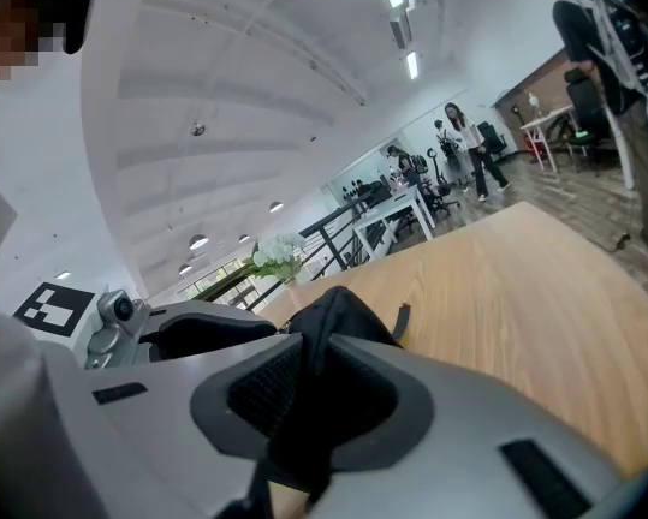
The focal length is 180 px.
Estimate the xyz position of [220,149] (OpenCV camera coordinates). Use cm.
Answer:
(-223.7, -237.7, 317.8)

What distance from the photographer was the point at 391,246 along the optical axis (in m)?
2.94

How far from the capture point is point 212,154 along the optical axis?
122.23 inches

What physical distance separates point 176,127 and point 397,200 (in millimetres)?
3588

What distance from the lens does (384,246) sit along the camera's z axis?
9.555 feet

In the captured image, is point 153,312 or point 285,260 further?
point 285,260

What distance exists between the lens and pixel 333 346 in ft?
0.32

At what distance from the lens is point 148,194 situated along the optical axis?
264.8 centimetres

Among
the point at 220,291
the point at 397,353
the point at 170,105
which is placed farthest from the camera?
the point at 170,105

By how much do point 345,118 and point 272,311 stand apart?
5.90 m

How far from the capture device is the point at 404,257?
569mm

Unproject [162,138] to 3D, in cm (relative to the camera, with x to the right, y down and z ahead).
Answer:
(-265.1, -196.6, 196.7)

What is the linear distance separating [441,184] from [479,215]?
1.02 meters

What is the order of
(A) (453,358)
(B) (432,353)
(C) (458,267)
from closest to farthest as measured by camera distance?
(A) (453,358), (B) (432,353), (C) (458,267)

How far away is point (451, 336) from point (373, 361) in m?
0.24

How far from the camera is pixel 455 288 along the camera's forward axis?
312 mm

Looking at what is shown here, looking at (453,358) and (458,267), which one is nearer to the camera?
(453,358)

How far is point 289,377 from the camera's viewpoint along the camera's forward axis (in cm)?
9.5

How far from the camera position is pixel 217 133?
2717 mm

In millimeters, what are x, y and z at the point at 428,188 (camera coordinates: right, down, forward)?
(1803, -1197, 2738)

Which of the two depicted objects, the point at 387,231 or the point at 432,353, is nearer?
the point at 432,353

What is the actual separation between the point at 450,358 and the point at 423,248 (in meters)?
0.41

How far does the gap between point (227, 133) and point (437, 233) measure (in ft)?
13.81
